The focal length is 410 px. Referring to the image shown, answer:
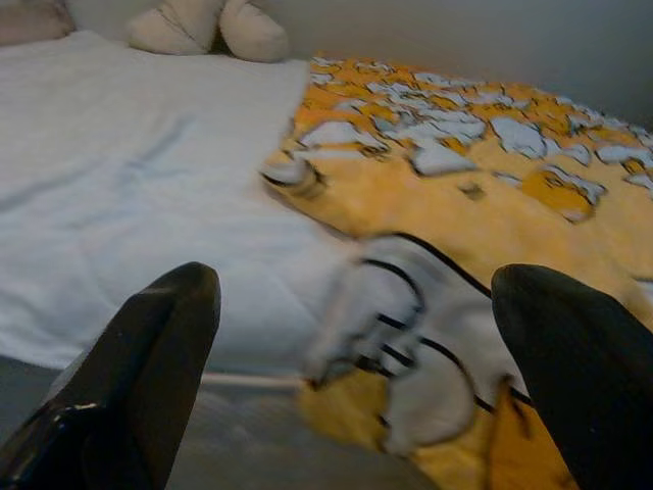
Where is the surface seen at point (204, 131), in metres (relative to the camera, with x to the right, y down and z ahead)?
(-0.189, -0.173, 0.649)

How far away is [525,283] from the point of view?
89 millimetres

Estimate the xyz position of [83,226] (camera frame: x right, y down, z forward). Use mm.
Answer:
(-229, -15, 392)

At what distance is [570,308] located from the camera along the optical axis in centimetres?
7.5

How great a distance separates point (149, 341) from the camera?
0.215 feet

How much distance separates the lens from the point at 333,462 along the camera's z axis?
412 millimetres

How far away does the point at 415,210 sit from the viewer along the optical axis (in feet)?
1.208

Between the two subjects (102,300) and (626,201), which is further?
(626,201)

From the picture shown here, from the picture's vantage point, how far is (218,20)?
1.233m

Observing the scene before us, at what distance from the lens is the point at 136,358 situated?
6.2cm

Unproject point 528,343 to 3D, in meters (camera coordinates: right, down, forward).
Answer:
(0.043, 0.022, 0.088)

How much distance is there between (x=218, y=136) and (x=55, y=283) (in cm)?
35.0

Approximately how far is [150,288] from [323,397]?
0.970 feet

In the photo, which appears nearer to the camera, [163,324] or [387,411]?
[163,324]

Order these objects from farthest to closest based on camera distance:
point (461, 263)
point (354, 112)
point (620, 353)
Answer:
1. point (354, 112)
2. point (461, 263)
3. point (620, 353)

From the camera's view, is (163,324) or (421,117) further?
(421,117)

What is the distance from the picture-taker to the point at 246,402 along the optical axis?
37.2cm

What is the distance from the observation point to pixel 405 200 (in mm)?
376

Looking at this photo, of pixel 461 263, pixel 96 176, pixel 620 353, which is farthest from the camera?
pixel 96 176

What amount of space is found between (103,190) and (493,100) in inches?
37.74

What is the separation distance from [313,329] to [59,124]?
517mm

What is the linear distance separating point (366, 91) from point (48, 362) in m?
0.856

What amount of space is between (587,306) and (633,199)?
0.608m
